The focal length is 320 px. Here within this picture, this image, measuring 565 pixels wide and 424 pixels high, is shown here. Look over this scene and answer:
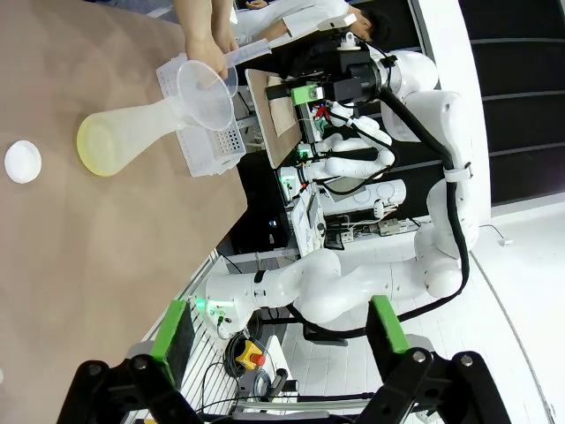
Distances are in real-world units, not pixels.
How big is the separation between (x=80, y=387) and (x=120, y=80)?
58.2 cm

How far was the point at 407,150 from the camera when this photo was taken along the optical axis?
4.677 meters

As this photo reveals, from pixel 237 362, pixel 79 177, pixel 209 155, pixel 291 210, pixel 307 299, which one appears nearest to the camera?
pixel 79 177

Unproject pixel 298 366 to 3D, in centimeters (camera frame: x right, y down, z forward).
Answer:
(18.5, 152.4, 304.0)

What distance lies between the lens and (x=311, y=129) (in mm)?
3889

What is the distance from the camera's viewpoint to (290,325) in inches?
143.97

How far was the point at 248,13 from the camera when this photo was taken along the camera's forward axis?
1.657 metres

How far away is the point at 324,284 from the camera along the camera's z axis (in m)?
0.799

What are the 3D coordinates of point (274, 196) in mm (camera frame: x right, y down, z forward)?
(-43, -137, 2061)

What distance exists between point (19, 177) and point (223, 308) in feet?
2.293

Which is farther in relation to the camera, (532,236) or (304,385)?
(532,236)

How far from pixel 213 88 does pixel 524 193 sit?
5795 millimetres

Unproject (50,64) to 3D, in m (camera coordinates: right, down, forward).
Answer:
(-0.341, -0.228, 0.345)

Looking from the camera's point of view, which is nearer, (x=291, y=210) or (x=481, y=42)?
(x=291, y=210)

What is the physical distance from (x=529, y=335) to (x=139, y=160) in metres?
3.533

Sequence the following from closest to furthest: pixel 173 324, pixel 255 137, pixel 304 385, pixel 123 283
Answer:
pixel 173 324
pixel 123 283
pixel 304 385
pixel 255 137

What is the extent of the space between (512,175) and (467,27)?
2.463 meters

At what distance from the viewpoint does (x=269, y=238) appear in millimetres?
2845

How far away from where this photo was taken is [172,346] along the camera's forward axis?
0.111 meters

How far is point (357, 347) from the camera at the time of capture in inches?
120.78

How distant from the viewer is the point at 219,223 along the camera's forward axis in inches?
32.11

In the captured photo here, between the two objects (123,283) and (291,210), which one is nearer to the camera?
(123,283)

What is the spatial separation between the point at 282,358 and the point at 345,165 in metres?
1.136
